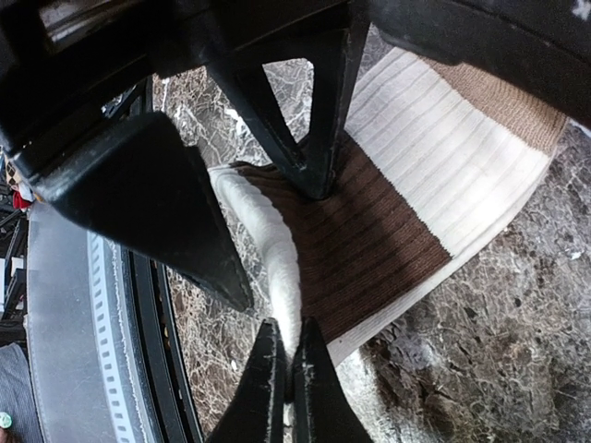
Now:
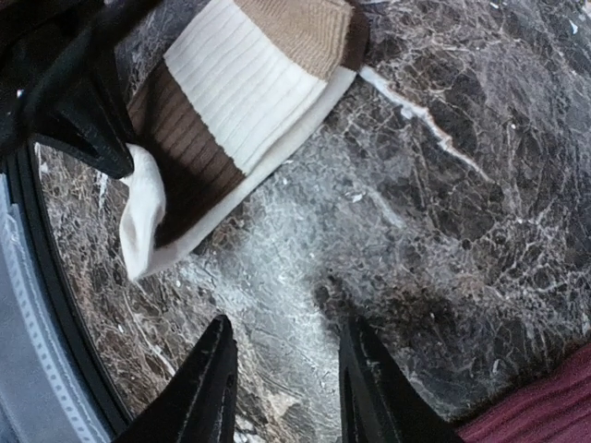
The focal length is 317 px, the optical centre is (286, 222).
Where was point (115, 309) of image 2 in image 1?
[234, 342]
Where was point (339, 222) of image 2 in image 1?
[556, 280]
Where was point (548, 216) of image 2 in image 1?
out of view
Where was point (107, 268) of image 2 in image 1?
hidden
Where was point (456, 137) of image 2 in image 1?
out of view
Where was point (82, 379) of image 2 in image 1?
[153, 405]
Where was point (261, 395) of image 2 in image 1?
out of view
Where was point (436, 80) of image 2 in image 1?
out of view
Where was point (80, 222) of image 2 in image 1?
hidden
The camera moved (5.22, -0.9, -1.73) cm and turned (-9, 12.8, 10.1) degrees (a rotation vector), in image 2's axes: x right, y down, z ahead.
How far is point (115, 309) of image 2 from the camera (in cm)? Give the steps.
In image 1: (234, 342)
Lens distortion: too large to triangulate
Depth ~ 16.8 cm
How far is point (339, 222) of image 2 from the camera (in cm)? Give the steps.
In image 1: (556, 280)
Lens distortion: too large to triangulate
Depth ~ 11.4 cm
